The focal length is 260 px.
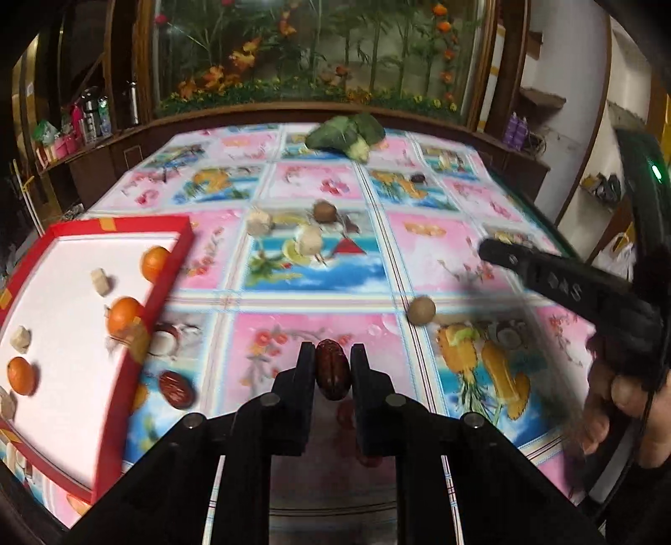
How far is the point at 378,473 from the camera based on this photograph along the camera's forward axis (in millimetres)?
116

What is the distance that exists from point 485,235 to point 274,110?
1133mm

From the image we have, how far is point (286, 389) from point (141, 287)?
183mm

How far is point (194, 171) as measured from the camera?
0.367 metres

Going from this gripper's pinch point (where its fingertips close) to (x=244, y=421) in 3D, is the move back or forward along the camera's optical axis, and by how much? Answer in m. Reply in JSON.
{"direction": "back", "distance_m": 0.064}

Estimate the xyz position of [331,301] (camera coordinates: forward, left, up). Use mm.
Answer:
(202, 1, -14)

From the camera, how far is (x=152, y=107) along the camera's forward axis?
88.5 cm

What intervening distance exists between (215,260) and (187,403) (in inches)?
5.42

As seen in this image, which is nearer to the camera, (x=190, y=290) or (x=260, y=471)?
(x=260, y=471)

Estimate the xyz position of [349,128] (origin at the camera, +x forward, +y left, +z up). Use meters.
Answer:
(0.390, -0.028, 0.269)

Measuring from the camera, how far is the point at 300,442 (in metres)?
0.065

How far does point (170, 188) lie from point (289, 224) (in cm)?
22.9

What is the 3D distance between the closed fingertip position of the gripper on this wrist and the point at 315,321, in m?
0.059

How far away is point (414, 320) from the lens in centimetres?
18.7

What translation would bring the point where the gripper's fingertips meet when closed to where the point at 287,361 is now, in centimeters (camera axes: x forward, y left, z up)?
(3.3, 2.9, -1.6)

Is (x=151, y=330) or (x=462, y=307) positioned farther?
(x=462, y=307)

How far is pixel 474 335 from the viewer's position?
0.188 metres

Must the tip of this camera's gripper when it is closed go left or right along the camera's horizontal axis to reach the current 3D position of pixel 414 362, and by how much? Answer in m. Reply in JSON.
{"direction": "right", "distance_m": 0.057}

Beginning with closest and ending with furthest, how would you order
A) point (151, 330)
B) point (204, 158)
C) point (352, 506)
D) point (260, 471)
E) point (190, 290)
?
point (260, 471) < point (352, 506) < point (151, 330) < point (190, 290) < point (204, 158)

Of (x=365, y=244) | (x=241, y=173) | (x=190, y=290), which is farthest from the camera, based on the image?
(x=241, y=173)

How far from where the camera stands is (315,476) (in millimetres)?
114

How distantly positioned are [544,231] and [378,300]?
391 millimetres

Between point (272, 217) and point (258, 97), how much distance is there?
1.154m

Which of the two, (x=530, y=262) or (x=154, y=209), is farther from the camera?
(x=154, y=209)

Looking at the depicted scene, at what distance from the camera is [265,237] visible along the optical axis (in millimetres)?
251

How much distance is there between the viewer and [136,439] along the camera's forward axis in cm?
10.6

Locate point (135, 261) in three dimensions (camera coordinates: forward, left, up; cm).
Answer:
(20.3, 19.7, 2.2)
